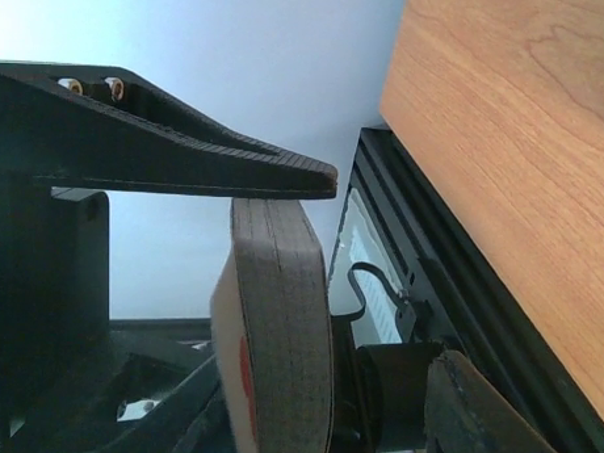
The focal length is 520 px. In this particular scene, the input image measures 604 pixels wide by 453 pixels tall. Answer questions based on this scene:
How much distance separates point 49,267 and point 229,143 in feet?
0.192

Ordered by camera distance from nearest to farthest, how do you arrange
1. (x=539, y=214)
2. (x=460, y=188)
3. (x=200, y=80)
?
1. (x=539, y=214)
2. (x=460, y=188)
3. (x=200, y=80)

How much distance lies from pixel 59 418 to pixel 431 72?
12.85 inches

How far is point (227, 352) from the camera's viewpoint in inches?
3.36

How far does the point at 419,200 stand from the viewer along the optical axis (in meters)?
0.413

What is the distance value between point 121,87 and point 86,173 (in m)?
0.040

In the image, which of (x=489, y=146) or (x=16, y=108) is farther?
(x=489, y=146)

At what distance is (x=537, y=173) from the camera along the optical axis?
254 mm

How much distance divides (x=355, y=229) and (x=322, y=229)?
0.077 meters

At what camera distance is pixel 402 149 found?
471mm

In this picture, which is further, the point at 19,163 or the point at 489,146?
the point at 489,146

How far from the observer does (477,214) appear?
30.9cm

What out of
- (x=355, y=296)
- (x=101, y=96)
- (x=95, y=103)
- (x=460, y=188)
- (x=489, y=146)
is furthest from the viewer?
(x=355, y=296)

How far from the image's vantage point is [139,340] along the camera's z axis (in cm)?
17.7

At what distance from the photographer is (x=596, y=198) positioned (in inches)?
8.44

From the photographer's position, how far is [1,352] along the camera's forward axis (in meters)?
0.128

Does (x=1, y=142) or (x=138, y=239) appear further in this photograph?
(x=138, y=239)

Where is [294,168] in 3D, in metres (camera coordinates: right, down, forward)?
(-0.001, -0.013, 0.116)

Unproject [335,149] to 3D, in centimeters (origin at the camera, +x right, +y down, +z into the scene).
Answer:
(3.7, -8.4, 55.4)

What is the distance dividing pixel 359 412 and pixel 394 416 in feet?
0.071

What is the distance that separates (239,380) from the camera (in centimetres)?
8.2

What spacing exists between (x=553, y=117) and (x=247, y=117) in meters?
0.337

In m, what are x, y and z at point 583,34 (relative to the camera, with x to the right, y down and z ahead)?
(0.130, -0.088, 0.222)
